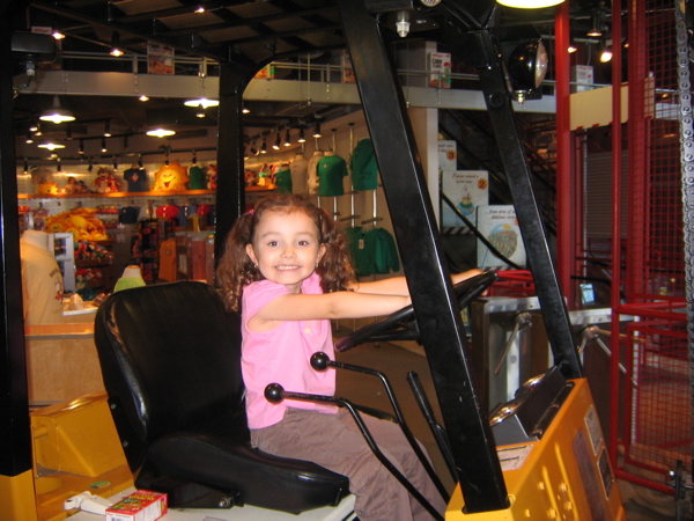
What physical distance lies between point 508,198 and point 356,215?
2.26 meters

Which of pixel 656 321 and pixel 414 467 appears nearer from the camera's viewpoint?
pixel 414 467

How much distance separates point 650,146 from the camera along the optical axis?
3391mm

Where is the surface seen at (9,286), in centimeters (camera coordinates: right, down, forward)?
(-83, 6, 153)

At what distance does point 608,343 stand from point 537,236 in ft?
7.07

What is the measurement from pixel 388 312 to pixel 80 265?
8693 millimetres

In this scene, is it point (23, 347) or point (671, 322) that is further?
point (671, 322)

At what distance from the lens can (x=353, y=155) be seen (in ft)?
25.9

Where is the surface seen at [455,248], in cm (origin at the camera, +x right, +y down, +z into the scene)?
(136, -15, 782)

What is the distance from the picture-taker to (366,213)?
8.38 meters

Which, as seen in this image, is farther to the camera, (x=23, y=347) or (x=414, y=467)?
(x=414, y=467)

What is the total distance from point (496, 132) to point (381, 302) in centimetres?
78

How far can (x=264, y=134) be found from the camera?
11.2 metres

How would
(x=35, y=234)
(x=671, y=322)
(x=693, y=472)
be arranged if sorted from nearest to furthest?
(x=693, y=472) → (x=671, y=322) → (x=35, y=234)

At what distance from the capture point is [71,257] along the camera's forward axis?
5.75 meters

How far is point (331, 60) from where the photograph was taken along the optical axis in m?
7.53

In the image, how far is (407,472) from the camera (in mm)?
1857

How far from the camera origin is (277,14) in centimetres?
209

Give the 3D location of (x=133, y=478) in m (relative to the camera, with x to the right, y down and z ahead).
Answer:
(-0.67, 0.69, 1.96)

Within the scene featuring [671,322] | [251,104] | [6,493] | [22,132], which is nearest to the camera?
[6,493]

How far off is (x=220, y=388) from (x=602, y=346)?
2.25m

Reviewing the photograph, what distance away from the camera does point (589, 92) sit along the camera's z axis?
4348 mm

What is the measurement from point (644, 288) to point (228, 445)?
269cm
